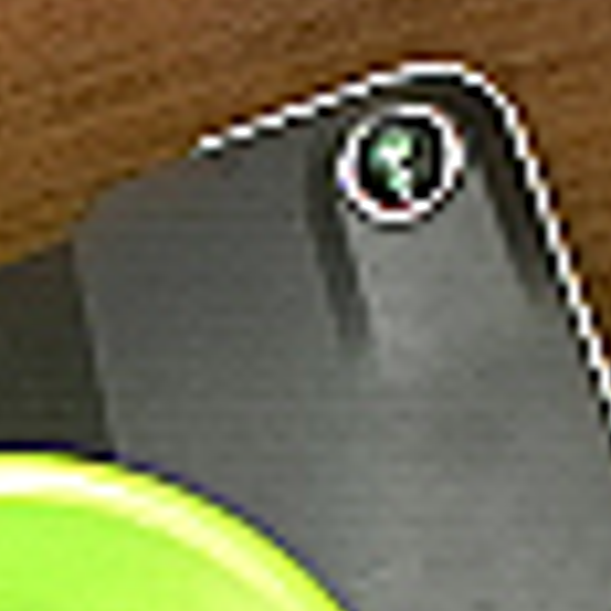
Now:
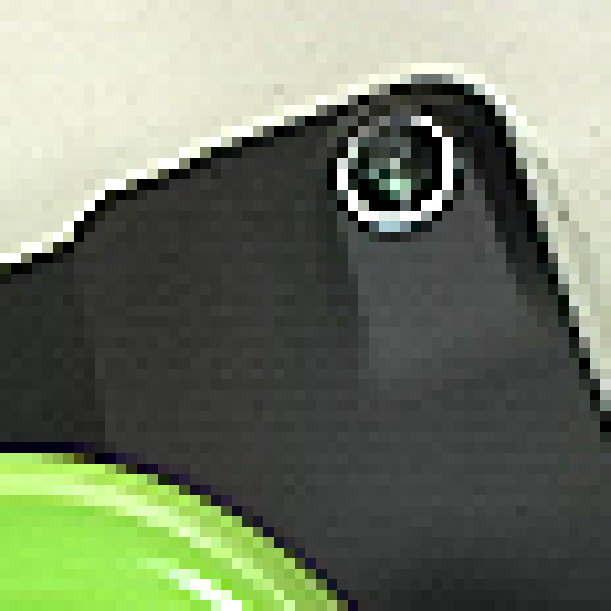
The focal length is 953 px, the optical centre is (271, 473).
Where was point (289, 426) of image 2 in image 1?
[289, 422]
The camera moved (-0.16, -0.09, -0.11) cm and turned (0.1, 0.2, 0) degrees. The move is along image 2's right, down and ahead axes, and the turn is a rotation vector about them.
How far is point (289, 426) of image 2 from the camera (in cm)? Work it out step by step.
Match in image 1: (289, 422)
Lens distortion: small
Without the rotation = (289, 422) rotated by (-0.1, -0.2, 0) degrees = (286, 424)
Parallax in x = 286 - 289 = -3 px, too small to triangulate
Depth by eye ≈ 43.4 cm
